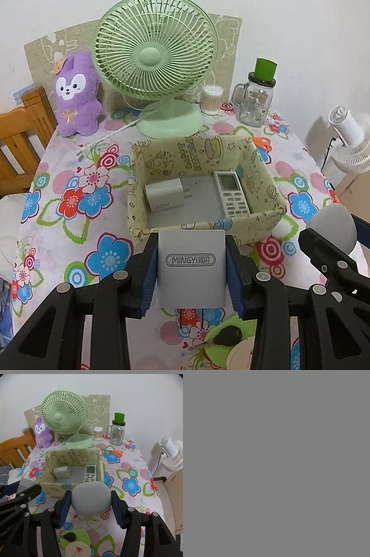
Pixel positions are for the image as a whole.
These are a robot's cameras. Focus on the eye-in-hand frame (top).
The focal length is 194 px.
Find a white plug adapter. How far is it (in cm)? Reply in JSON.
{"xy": [165, 195], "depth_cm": 29.5}
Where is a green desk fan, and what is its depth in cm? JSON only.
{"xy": [155, 60], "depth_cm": 25.3}
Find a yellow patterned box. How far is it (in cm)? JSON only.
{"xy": [136, 220], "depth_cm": 21.4}
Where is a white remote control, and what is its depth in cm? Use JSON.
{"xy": [231, 193], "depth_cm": 32.4}
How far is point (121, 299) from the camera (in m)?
0.06
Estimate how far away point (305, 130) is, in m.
0.74
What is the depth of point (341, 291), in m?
0.07
